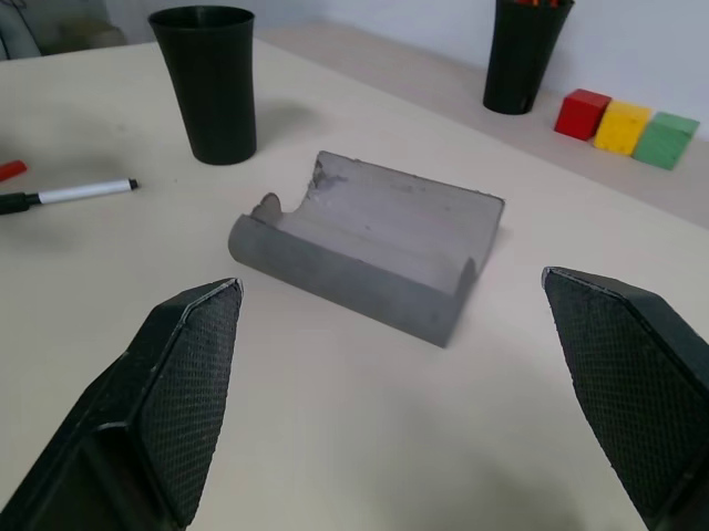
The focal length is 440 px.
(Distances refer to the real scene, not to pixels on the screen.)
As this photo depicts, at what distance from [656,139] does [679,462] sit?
19.97 inches

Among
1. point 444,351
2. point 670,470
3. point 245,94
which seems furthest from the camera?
point 245,94

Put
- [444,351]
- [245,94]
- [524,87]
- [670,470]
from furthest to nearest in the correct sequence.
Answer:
[524,87], [245,94], [444,351], [670,470]

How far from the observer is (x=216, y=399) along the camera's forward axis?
0.273 ft

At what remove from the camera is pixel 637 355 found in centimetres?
6.9

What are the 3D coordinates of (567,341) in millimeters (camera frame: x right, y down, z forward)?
(46, 16, 91)

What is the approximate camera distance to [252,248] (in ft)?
0.957

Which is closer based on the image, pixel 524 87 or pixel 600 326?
pixel 600 326

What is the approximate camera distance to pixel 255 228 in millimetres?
291

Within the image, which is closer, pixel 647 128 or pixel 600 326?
pixel 600 326

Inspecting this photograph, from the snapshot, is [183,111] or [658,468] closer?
[658,468]

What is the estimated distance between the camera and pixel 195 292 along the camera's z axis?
8.3 centimetres

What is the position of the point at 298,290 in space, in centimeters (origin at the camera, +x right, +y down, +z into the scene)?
(-3.2, 1.6, 28.2)

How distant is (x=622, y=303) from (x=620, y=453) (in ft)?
0.082

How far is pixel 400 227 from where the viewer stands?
33.9 cm

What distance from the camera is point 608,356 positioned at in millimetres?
76

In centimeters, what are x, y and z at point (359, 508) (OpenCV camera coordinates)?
(0.5, 10.0, 18.0)

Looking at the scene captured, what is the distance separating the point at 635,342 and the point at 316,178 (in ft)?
1.086

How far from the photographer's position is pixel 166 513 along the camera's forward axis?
6.5cm

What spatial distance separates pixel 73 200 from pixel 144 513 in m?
0.364

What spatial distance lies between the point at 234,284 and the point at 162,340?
0.029m

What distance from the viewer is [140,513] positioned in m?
0.061

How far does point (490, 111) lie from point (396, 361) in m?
0.431
